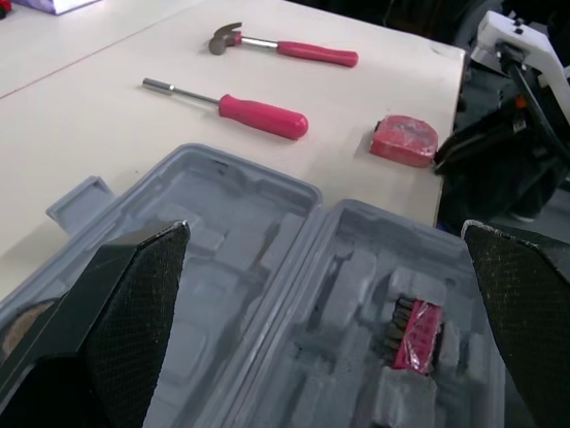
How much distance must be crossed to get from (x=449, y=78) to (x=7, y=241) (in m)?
0.516

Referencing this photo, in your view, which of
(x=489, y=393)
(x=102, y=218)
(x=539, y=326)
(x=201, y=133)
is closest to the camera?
(x=539, y=326)

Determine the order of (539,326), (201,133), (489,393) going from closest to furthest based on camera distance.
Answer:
1. (539,326)
2. (489,393)
3. (201,133)

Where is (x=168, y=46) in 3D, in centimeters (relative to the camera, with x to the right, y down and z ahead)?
(-14.0, -20.1, 48.0)

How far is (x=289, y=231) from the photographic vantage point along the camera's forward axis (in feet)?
0.891

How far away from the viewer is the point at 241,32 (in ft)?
1.760

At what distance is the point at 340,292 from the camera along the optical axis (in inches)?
9.63

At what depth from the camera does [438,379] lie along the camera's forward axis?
0.217 metres

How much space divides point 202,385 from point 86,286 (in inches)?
6.07

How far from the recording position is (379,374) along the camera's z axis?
0.708ft

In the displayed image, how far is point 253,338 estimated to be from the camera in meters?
0.211

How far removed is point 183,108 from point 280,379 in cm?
27.7

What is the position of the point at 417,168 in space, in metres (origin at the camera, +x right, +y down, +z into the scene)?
(0.123, -0.043, 0.371)

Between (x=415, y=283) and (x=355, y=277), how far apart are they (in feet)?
0.125

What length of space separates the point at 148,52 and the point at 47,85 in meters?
0.122

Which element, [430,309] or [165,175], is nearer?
[430,309]

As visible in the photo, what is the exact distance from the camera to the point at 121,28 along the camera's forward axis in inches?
19.68

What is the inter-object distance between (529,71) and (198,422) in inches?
12.07

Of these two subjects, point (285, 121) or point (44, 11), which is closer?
point (285, 121)

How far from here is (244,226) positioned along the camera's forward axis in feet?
0.914

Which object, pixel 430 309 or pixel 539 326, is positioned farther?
pixel 430 309

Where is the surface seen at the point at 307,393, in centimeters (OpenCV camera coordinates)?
(1.1, 8.9, 20.4)

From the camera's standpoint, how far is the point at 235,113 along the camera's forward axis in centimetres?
38.1
